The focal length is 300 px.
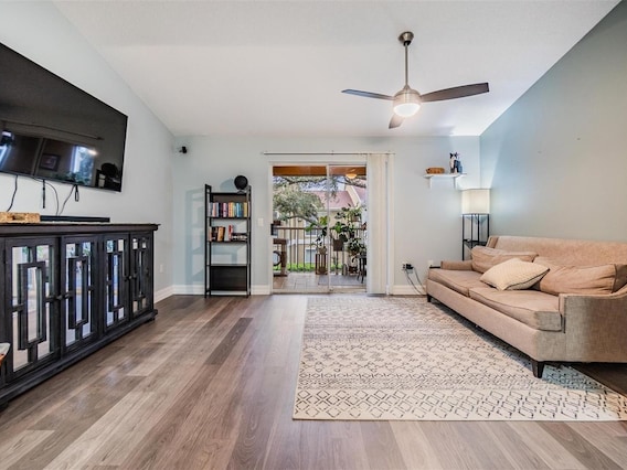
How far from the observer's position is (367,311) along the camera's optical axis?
3770mm

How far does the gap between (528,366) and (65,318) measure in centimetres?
336

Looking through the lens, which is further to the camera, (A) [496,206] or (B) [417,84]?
(A) [496,206]

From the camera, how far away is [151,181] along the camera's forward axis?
4230 millimetres

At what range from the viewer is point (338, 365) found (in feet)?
7.37

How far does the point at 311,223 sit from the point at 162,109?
356cm

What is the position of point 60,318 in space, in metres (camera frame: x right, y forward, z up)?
(-1.74, 2.10, -0.57)

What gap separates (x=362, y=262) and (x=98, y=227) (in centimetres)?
467

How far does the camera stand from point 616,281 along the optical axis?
1996 mm

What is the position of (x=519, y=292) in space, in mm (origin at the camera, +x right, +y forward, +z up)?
(1786, 2604, -501)

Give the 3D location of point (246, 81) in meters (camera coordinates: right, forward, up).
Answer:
(-0.79, 3.61, 1.83)

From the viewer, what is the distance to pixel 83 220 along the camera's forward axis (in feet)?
9.37

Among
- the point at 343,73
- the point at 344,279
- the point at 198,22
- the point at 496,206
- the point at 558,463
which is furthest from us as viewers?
the point at 344,279

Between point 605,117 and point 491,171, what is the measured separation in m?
1.88

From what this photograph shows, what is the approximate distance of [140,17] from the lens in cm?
275

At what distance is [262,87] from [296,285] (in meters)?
3.43

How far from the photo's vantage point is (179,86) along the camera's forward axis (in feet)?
12.2

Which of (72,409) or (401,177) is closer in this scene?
(72,409)

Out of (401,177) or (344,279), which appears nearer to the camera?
(401,177)

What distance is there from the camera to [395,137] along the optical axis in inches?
190

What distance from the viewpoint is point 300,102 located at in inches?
156

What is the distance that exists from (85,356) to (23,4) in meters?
2.74

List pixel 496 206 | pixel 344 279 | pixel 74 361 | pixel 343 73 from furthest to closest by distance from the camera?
pixel 344 279
pixel 496 206
pixel 343 73
pixel 74 361
